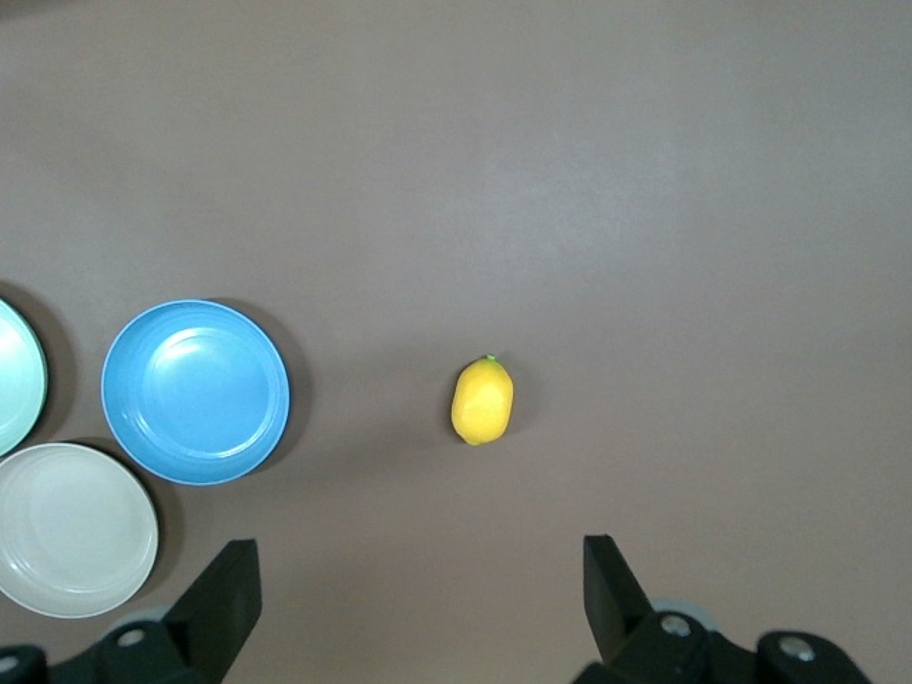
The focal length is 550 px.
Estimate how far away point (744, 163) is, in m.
0.564
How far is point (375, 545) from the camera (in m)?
0.617
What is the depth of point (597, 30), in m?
0.552
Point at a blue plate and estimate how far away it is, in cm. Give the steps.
Position in the image: (194, 378)
Opposite edges: (101, 392), (288, 392)
Size in the image = 288 - 101 = 187 px
Physical size ≈ 19.6 cm
Distance = focal length × physical size / size in the image = 550 × 19.6 / 187 = 57.6 cm
